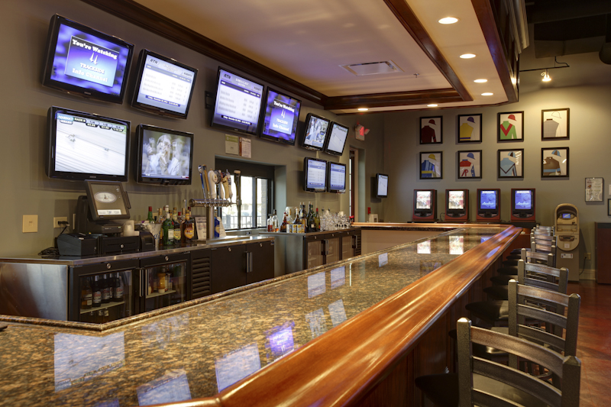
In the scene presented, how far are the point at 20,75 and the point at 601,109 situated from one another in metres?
8.80

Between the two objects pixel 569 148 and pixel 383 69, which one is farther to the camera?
pixel 569 148

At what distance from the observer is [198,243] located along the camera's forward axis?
371 cm

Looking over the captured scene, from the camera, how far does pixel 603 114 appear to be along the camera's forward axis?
800cm

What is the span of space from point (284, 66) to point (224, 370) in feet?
15.7

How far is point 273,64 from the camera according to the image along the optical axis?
5.14 metres

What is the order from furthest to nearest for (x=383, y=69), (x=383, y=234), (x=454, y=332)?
(x=383, y=234)
(x=383, y=69)
(x=454, y=332)

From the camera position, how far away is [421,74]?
18.1 feet

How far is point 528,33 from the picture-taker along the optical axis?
269 inches

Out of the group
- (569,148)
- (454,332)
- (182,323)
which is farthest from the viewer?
(569,148)

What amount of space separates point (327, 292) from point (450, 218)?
7.82 m

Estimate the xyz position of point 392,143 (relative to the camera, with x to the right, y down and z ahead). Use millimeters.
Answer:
(1886, -1285, 9703)

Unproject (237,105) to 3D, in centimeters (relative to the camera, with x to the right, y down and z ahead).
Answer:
(-72, -102, 471)

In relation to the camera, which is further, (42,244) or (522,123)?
(522,123)

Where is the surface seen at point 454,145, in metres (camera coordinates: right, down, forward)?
(3.05, -1.19, 9.20)

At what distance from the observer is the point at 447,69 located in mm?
4949

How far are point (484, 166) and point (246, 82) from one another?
19.6 feet

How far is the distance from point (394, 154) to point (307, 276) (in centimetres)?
804

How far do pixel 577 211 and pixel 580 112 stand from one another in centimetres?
179

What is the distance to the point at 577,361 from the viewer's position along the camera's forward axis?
862 mm

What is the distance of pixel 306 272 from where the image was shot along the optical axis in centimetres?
212

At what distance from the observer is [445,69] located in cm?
493
